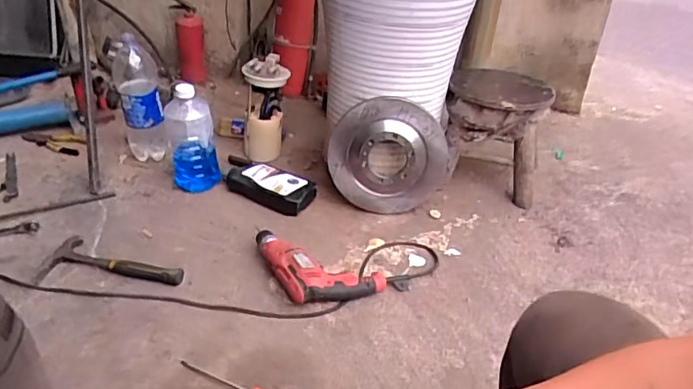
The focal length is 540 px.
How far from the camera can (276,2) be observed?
1.913 metres

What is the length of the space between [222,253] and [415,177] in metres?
0.501

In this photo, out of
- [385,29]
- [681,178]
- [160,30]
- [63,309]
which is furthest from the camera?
[160,30]

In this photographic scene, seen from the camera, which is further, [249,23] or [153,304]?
[249,23]

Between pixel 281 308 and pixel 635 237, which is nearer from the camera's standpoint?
pixel 281 308

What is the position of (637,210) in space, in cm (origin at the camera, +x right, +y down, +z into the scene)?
(76.5, 4.1, 142.9)

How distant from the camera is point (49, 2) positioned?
1.718 metres

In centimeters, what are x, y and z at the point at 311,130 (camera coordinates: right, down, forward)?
(-11.3, -20.9, 176.0)

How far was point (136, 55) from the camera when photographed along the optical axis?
1305mm

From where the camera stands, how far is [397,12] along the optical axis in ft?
3.931

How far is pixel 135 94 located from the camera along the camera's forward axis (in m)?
1.379

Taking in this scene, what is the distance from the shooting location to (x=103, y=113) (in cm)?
168.2

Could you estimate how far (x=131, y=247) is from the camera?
1.191 meters

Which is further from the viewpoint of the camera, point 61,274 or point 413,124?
point 413,124

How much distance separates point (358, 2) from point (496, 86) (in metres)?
0.434

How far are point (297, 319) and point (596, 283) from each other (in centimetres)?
65.3

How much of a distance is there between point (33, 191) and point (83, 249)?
11.72 inches

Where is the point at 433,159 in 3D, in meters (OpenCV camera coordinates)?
(0.219, -0.088, 1.366)

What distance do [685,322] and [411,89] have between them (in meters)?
0.825

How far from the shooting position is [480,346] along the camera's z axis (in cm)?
100.4

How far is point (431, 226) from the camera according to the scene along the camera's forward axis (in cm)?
134.7

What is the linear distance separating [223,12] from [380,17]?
0.887 m

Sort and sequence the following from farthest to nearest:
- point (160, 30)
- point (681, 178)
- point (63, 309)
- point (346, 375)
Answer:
point (160, 30) > point (681, 178) > point (63, 309) > point (346, 375)
